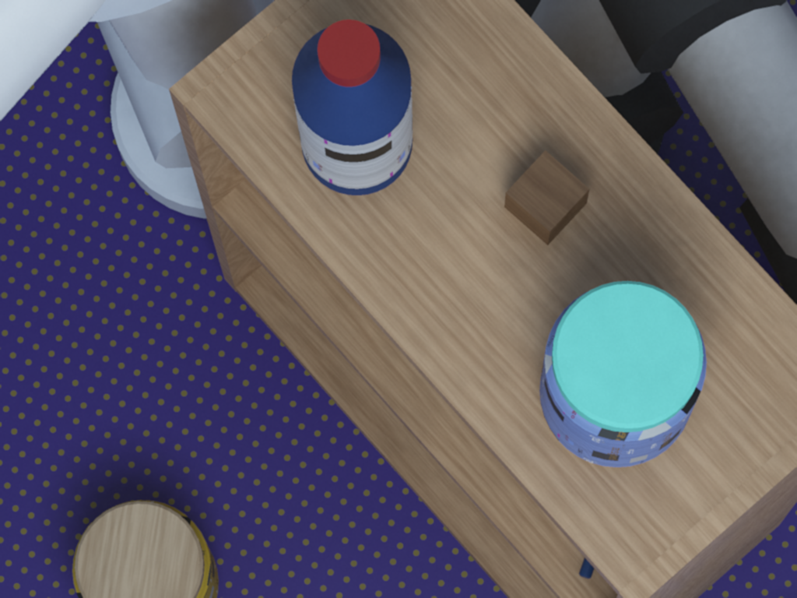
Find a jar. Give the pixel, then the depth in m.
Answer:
[622,374], 1.538 m

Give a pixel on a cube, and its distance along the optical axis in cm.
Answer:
[546, 198], 163.4 cm

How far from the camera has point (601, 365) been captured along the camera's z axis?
1539 mm

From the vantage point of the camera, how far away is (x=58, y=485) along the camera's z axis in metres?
2.101

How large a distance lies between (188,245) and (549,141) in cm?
51.6

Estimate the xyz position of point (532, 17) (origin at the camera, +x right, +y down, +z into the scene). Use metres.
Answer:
(0.085, -0.177, 1.977)

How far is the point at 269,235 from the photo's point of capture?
1893mm

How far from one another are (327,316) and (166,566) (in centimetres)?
21.6

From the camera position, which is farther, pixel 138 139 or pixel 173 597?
pixel 138 139

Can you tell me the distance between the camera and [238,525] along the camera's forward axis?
2094 millimetres

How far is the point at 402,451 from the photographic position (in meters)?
2.091

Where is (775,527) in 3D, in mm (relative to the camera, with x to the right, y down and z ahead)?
(250, 151, 2076)

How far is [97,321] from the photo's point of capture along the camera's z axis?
2125 mm

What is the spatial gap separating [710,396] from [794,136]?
1.034 ft

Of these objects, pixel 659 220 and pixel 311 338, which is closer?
pixel 659 220

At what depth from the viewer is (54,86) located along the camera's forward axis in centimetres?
216.1

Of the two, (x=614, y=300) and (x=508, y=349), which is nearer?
(x=614, y=300)

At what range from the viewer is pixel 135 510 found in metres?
1.994

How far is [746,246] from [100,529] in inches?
19.01
